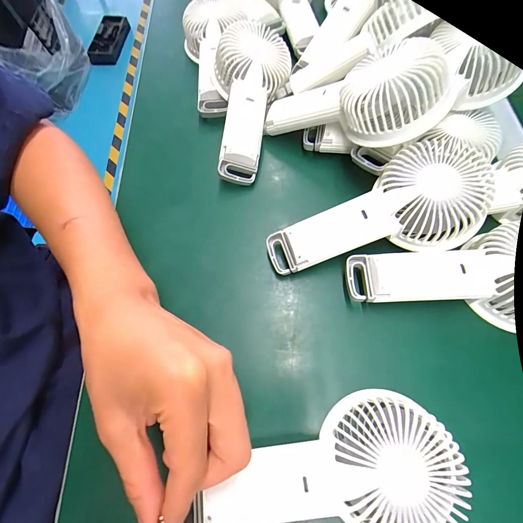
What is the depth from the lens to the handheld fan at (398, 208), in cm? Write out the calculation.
Edge pixels: (267, 237), (492, 201)
Physical span parallel to the image plane: about 19.4 cm
Span in pixels = sqrt((492 - 267)^2 + (237 - 201)^2) = 228 px
Focal length: about 300 px
Distance = focal length * physical span / span in pixels = 300 * 19.4 / 228 = 25.5 cm
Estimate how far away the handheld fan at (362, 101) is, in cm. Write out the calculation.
Edge pixels: (266, 134), (441, 46)
Physical span parallel to the image plane: about 18.4 cm
Span in pixels = sqrt((441 - 266)^2 + (134 - 46)^2) = 196 px
Distance = focal length * physical span / span in pixels = 300 * 18.4 / 196 = 28.2 cm
